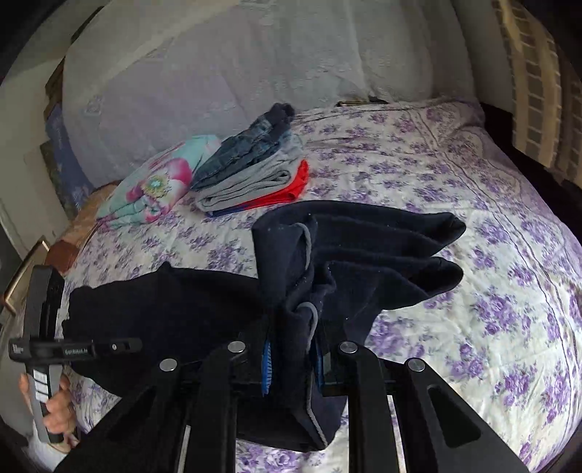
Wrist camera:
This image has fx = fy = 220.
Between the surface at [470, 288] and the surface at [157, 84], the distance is 113.2 cm.
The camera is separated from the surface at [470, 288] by 21.3 cm.
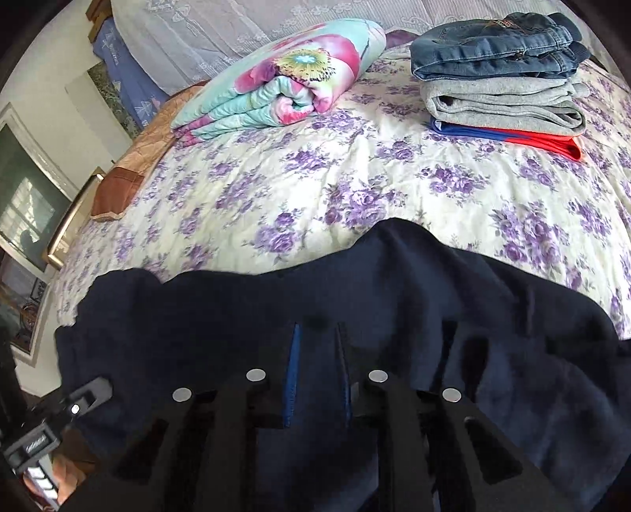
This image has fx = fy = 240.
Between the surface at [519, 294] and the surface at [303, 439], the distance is 16.3 cm.
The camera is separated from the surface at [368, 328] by 14.9 cm.
